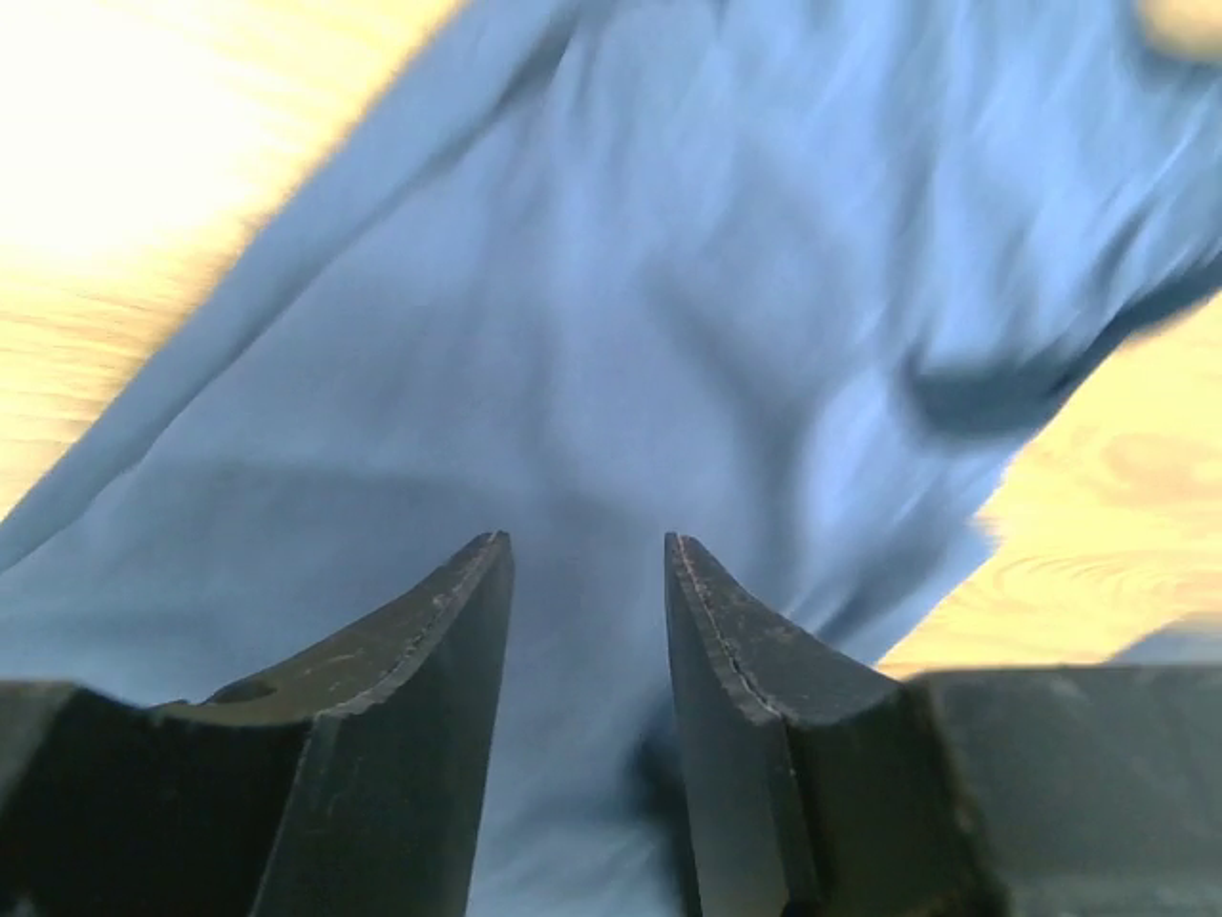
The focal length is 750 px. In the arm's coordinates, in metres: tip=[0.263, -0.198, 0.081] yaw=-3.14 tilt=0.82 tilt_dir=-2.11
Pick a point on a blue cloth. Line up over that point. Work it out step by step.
Blue cloth: at (739, 276)
Where the gripper would land: (473, 481)
Error right in the picture ≈ 0.088 m
Error up in the picture ≈ 0.058 m
Picture right, in the arm's axes = (cos(yaw), sin(yaw)) = (cos(-3.14), sin(-3.14)) = (-1.000, -0.002)
Picture up, in the arm's axes = (-sin(yaw), cos(yaw)) = (0.002, -1.000)
Move = error right × picture right + error up × picture up = 0.088 × (-1.000, -0.002) + 0.058 × (0.002, -1.000) = (-0.088, -0.058) m
Goal = tip + move = (0.263, -0.198) + (-0.088, -0.058) = (0.175, -0.256) m
Distance to move = √((-0.088)² + (-0.058)²) = 0.105 m
Lined up to begin with (within 0.02 m)? 0.105 ≥ 0.02, so no
